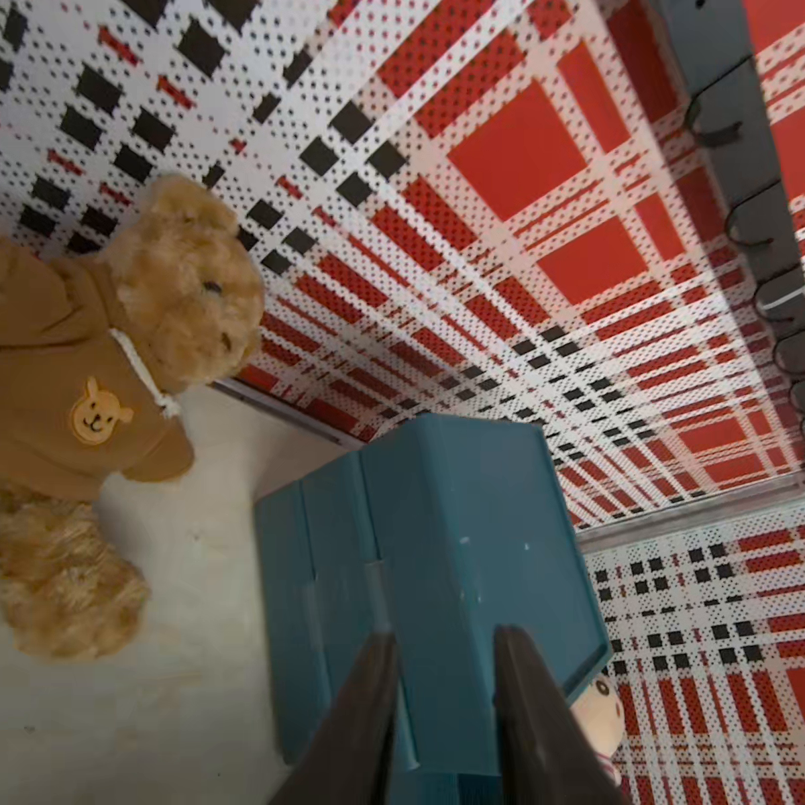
- fingers to the plush doll near [23, 398] how far
Give it in centimeters. Number only.
= 28.1
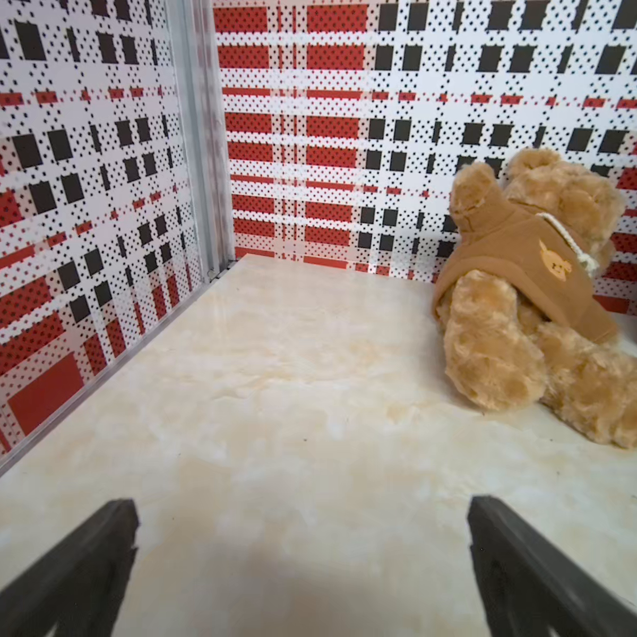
- fingers to the plush doll near [512, 275] how far
Give it in centimeters. Number only.
= 28.0
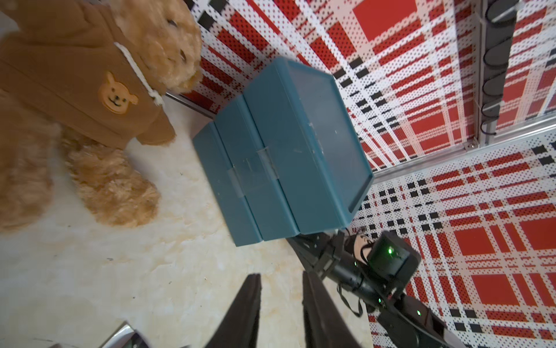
- fingers to the plush doll near [91, 62] how far
Give it in centimeters. Number only.
= 25.7
